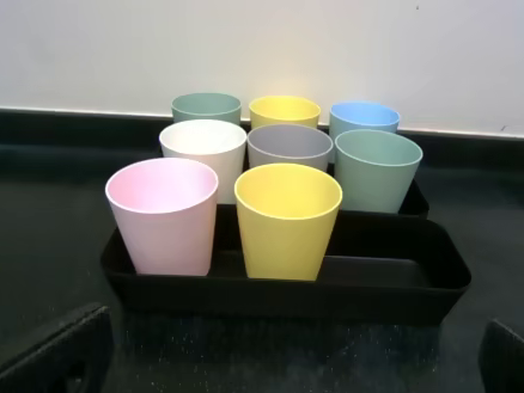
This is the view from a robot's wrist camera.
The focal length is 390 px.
- In a list sorted by decreasing x-coordinate, would an object exactly at the image centre come before or after the pink cup located at (x=160, y=190)?
- before
- If the yellow cup located at (x=288, y=195) were nudged slightly to the right from the camera's view, would the yellow cup located at (x=288, y=195) and the pink cup located at (x=160, y=190) end up closer together or further apart?
- further apart
